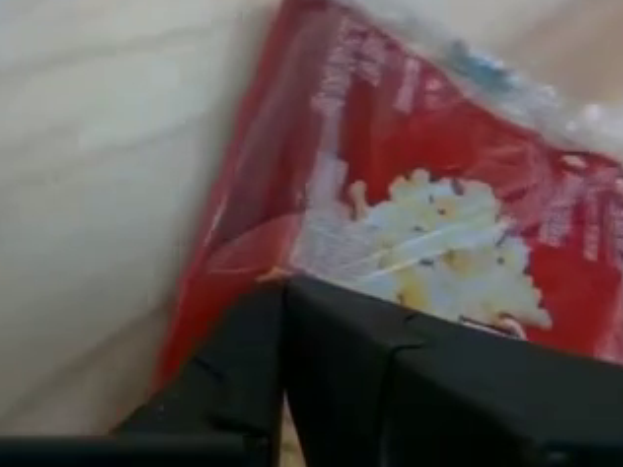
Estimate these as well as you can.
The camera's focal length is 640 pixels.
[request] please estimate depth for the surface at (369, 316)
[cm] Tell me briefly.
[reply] It's about 8.1 centimeters away.
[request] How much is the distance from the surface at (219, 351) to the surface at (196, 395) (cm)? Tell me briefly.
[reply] It's about 1.1 centimeters.
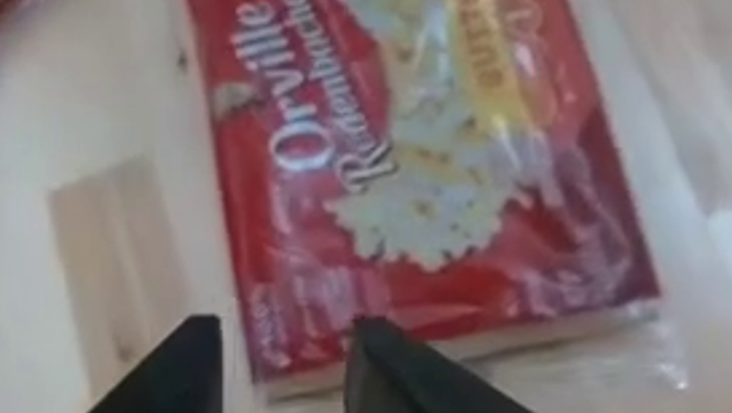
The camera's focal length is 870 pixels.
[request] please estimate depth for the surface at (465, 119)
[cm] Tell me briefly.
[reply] It's about 23.5 centimeters away.
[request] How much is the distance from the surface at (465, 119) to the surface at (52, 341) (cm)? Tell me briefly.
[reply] It's about 13.9 centimeters.
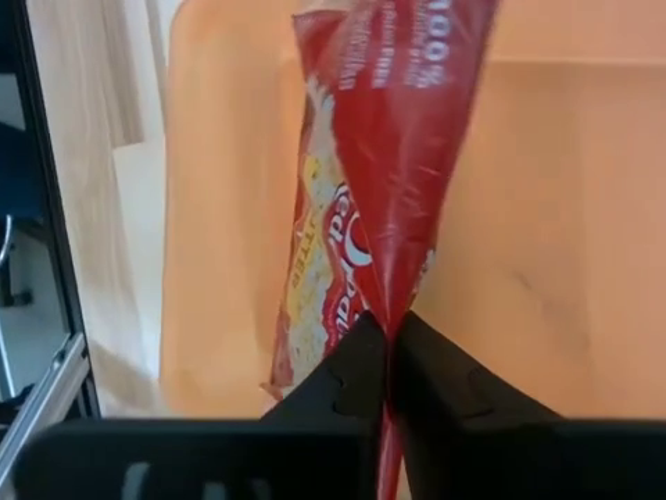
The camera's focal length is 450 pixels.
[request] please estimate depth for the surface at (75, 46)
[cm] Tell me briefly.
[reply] It's about 27.4 centimeters away.
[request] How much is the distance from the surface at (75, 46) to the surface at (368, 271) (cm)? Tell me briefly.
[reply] It's about 27.5 centimeters.
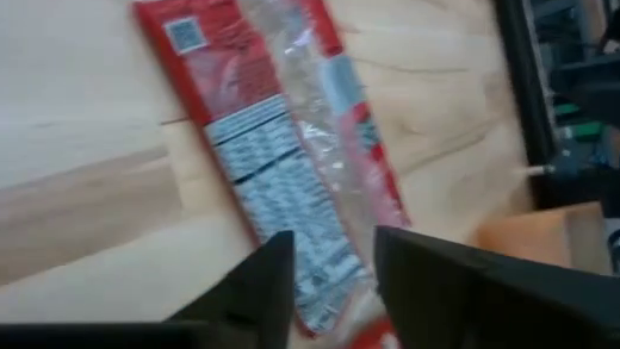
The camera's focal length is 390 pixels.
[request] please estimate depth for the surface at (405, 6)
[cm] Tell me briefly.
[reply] It's about 31.4 centimeters away.
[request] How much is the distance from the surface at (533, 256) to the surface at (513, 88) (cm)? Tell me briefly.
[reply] It's about 25.7 centimeters.
